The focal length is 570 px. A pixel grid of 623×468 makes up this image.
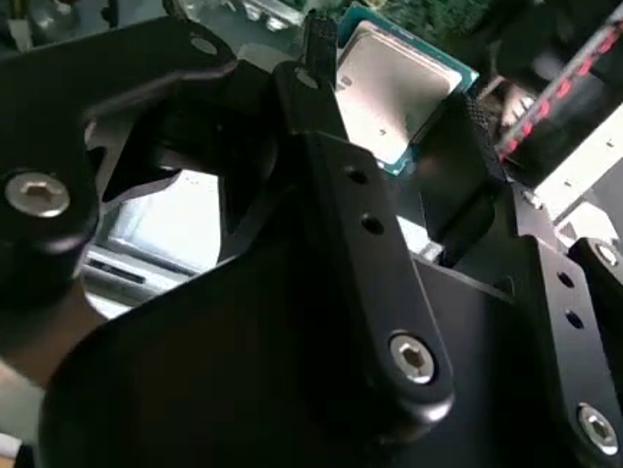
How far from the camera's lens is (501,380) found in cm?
8.2

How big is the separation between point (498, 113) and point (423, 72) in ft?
0.401

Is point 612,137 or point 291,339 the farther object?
point 612,137

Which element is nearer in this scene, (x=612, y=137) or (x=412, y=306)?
(x=412, y=306)

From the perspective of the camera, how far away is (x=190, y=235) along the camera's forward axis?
0.266 metres

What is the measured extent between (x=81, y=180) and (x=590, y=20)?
0.698 feet

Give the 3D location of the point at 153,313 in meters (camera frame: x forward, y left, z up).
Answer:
(0.068, 0.018, -0.009)

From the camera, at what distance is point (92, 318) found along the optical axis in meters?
0.072

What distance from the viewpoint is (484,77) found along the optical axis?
27.4 centimetres

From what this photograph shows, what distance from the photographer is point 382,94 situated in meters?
0.149

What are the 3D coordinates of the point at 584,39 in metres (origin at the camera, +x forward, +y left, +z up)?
(0.212, -0.107, 0.076)

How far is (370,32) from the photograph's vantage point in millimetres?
137

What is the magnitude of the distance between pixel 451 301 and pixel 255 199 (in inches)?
1.67

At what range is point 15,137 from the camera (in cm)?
7.2

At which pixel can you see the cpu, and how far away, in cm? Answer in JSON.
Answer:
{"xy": [392, 104], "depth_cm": 15.1}

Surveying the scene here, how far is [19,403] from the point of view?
66 mm

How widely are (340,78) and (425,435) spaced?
0.100 m

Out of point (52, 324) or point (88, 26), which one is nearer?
point (52, 324)
